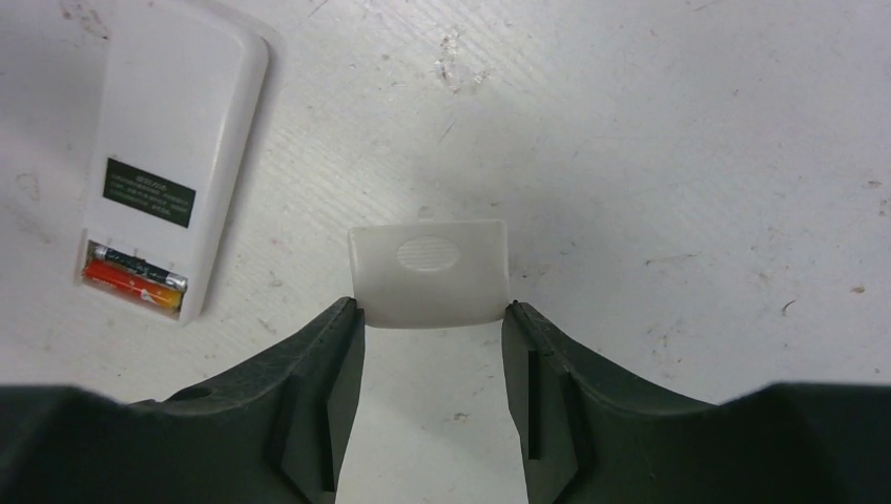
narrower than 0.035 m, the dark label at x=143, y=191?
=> Yes.
